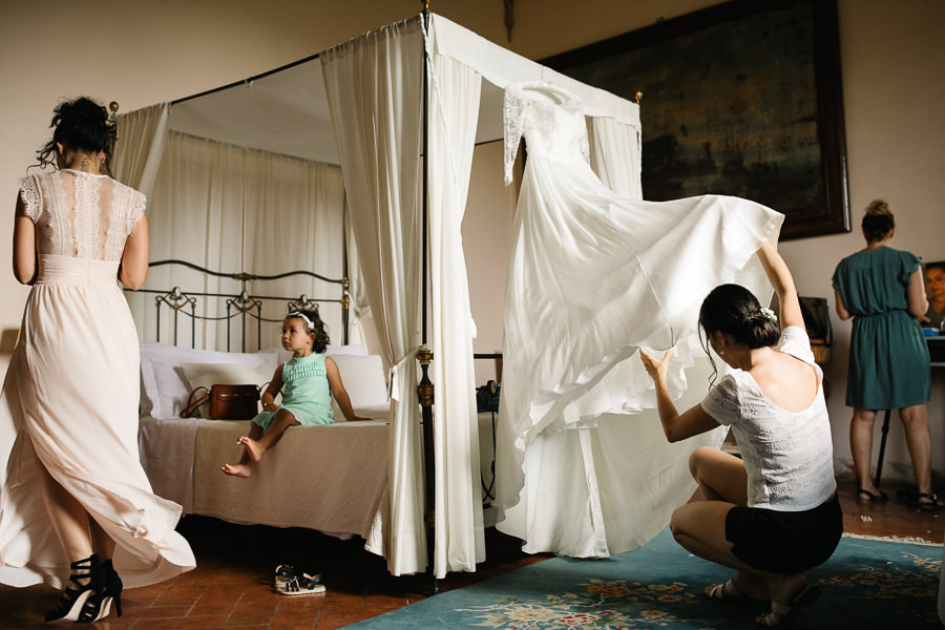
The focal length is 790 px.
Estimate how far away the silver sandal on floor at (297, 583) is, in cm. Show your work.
Opposite edges: (274, 587), (324, 585)
Physical size ≈ 19.6 cm
Apparent size = √((324 - 274)² + (587 - 585)²) = 50 px
Distance = focal length × physical size / apparent size = 790 × 19.6 / 50 = 309.7 cm
